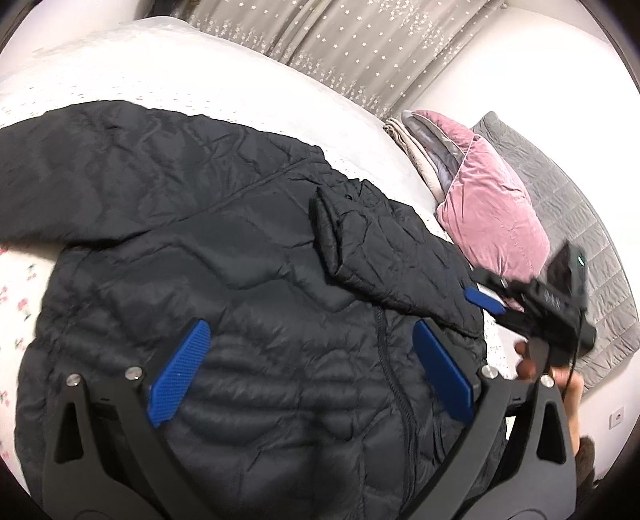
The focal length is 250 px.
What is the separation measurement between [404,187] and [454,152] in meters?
0.348

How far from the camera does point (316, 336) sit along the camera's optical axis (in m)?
0.192

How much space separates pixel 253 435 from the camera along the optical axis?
12.2 cm

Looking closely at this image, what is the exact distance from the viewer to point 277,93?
0.554 meters

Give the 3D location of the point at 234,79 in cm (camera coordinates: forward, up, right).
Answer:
(47.3, 43.5, -18.8)

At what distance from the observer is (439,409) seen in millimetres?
212

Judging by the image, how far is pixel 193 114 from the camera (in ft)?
0.974

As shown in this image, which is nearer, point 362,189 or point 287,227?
point 287,227

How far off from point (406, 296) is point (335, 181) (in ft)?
0.699

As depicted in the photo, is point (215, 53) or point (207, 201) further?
point (215, 53)

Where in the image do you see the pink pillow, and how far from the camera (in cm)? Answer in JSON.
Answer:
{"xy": [488, 208], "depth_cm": 57.8}

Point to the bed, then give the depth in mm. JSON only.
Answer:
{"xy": [168, 68], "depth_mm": 350}

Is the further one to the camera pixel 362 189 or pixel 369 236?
pixel 362 189

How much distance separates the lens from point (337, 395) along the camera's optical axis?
0.559 ft

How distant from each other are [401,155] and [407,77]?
4.943 ft

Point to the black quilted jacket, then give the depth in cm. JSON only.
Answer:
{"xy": [224, 256], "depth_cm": 18.5}

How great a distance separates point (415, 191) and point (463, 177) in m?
0.160

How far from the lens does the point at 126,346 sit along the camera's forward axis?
0.364 feet

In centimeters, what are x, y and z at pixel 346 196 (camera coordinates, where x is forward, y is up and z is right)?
(38.6, 9.6, 5.6)

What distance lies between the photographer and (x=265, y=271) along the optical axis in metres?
0.205
